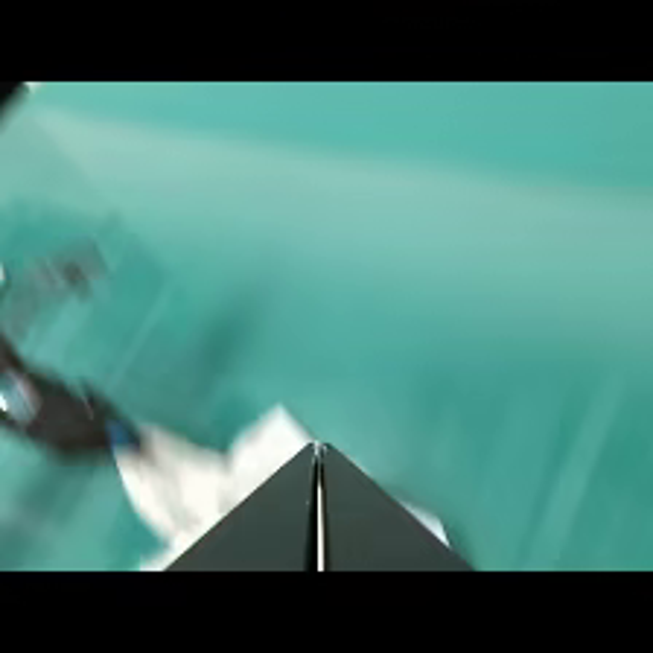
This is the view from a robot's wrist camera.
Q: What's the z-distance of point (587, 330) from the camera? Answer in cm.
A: 53.9 cm.
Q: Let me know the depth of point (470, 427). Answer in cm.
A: 52.7 cm.
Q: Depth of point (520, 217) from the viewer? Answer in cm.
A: 61.1 cm.
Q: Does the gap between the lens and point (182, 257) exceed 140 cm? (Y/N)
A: N.
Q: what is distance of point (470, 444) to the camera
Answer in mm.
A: 521 mm.
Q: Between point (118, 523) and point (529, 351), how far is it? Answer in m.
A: 0.379 m.
